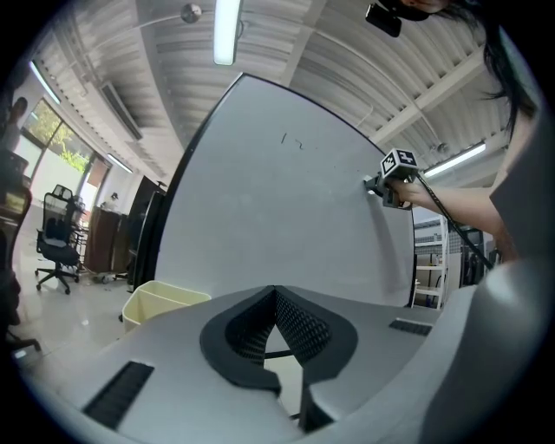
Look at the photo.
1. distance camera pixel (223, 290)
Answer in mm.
About 223 mm.
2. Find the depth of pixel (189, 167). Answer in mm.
About 237 mm.
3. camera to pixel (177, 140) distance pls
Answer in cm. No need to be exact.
About 197 cm.
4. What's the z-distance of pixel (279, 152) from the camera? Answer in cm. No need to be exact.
About 32 cm.
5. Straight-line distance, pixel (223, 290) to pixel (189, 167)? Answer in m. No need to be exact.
About 0.26 m.
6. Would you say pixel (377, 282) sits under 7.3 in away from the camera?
No.
